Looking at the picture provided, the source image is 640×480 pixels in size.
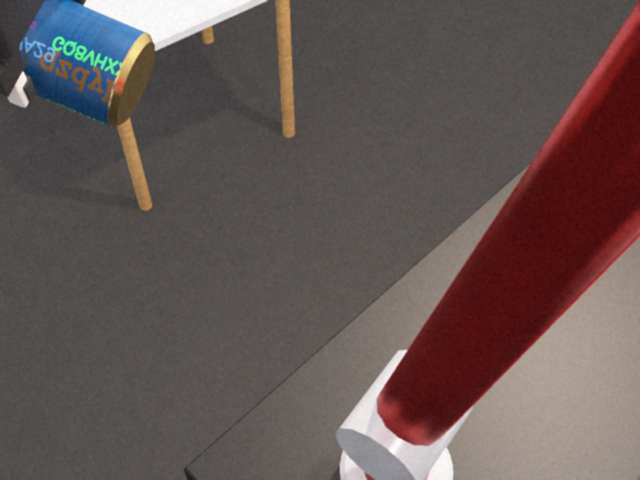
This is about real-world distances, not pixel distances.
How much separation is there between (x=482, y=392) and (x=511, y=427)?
0.282m

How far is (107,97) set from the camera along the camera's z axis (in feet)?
1.887

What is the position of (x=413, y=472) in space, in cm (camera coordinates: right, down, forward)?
(6.4, 16.0, 63.1)

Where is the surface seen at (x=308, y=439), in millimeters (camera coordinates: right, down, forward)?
(-10, 174, 801)

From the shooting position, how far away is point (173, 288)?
192.3 cm

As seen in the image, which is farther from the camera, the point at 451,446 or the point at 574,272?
the point at 451,446

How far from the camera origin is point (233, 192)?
81.36 inches

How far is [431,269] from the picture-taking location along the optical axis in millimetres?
900

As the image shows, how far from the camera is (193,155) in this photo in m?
2.129

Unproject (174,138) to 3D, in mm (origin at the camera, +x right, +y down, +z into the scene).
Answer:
(-342, -239, 2158)

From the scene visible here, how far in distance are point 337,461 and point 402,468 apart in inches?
6.49

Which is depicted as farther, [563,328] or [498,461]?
[563,328]

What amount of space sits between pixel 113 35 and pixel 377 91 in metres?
1.702

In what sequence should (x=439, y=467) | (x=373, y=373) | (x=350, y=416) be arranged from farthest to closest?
(x=373, y=373), (x=439, y=467), (x=350, y=416)

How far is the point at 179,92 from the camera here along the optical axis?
224.2 centimetres

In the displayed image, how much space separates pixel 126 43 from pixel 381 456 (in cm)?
32.7

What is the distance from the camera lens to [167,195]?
6.767ft

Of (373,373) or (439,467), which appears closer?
(439,467)

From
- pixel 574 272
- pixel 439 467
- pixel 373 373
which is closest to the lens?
pixel 574 272

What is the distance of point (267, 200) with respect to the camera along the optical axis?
2053 millimetres

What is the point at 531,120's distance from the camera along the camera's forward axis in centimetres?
218.5

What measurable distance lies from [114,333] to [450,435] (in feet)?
4.292

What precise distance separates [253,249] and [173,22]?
51.8 centimetres
